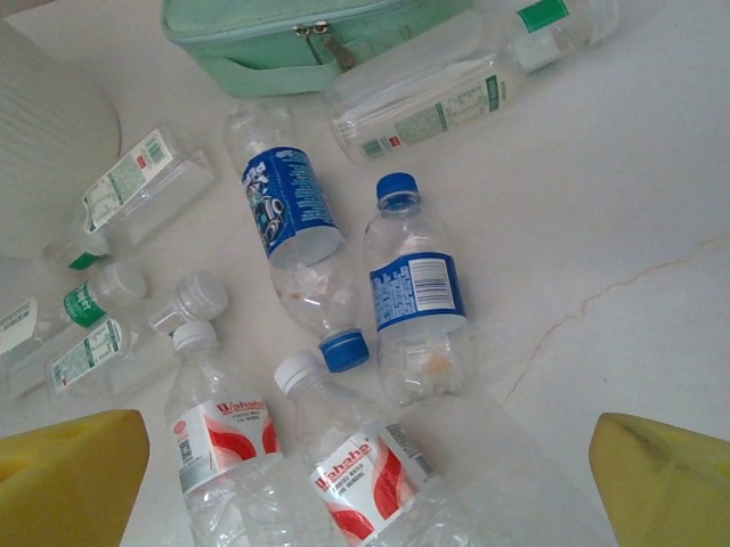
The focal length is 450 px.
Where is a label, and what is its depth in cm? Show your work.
Pixel: (371, 478)
Endpoints: (331, 513), (413, 444)
Size in pixels = √((413 − 331)² + (513 − 444)²) = 107 px
Real size ≈ 6.0 cm
Distance from the camera = focal length × real size / size in pixels = 450 × 6.0 / 107 = 25.2 cm
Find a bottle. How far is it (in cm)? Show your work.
Pixel: (313, 274)
Endpoints: (264, 246), (334, 223)
Size in pixels = √((334 − 264)² + (246 − 223)²) = 74 px
Real size ≈ 5.4 cm
Distance from the camera = focal length × real size / size in pixels = 450 × 5.4 / 74 = 32.8 cm
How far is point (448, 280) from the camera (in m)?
0.278
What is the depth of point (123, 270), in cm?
40.6
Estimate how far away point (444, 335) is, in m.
0.266
